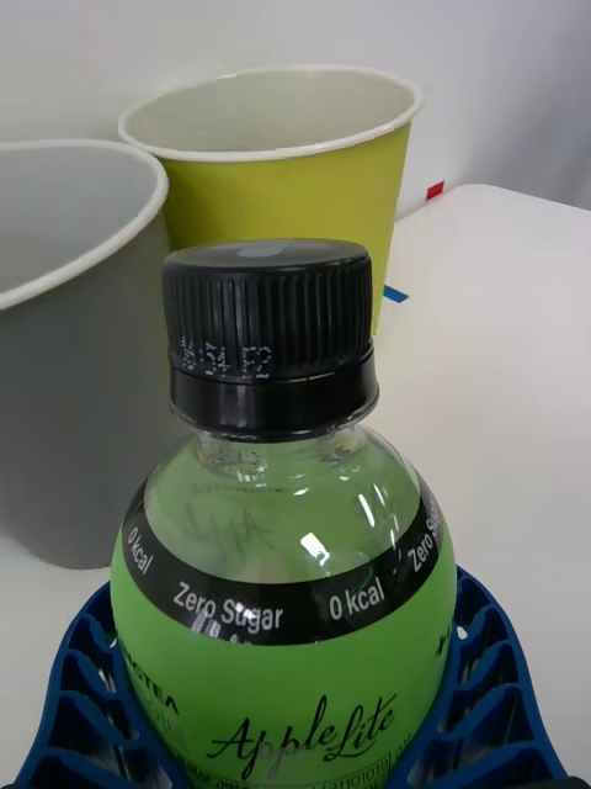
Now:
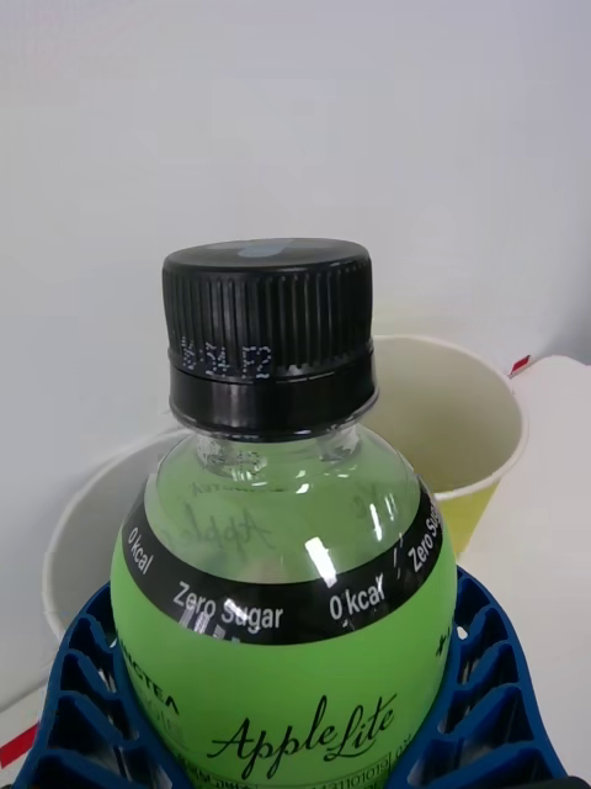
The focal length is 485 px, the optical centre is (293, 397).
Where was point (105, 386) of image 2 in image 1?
out of view
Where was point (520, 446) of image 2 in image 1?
[412, 109]
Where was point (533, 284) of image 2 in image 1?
[435, 71]
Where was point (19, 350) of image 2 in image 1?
out of view
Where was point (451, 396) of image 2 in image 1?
hidden
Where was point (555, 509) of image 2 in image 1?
[480, 305]
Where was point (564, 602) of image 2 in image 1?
[496, 381]
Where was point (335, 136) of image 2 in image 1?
out of view
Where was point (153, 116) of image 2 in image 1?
out of view
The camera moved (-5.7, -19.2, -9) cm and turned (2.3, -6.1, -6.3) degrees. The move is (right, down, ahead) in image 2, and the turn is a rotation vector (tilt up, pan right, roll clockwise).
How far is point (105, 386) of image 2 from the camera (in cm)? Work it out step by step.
Match in image 1: out of view, so can't triangulate
Estimated depth ≈ 36.4 cm
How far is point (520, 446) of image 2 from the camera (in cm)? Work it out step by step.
Match in image 1: (412, 109)
Lens distortion: small
Without the rotation = (412, 109) rotated by (-2.3, 6.1, 6.3) degrees = (496, 143)
Parallax in y = 143 - 446 = -303 px
Pixels from centre = 143 - 397 = -254 px
Depth = (focal length * move down - pixels from centre * move ahead) / parallax = (485 * (-19.2) - (-254) * (-9)) / (-303) = (-9312 - 2286) / (-303) = -11598 / (-303) = 38.3 cm
